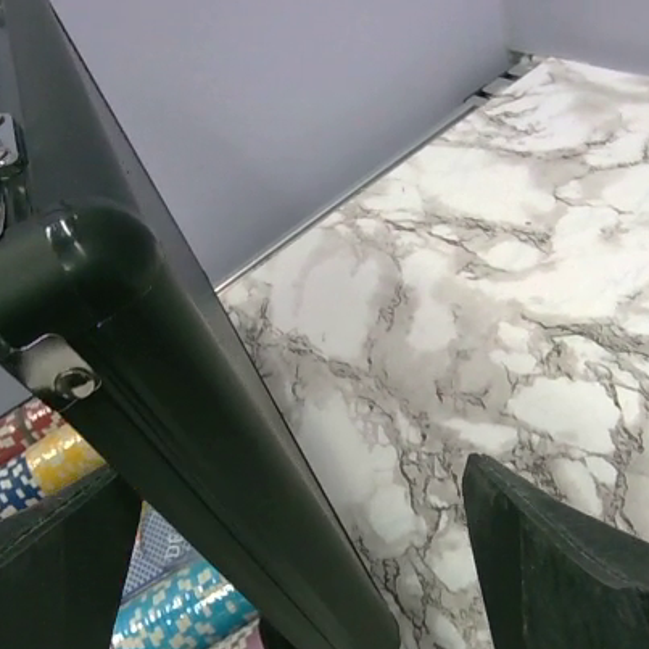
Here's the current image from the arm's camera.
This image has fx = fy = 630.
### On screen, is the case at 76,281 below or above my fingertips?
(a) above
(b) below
a

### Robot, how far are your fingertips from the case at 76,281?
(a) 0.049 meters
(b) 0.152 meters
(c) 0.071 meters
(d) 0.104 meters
c

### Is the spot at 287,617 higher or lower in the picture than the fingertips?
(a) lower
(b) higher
a

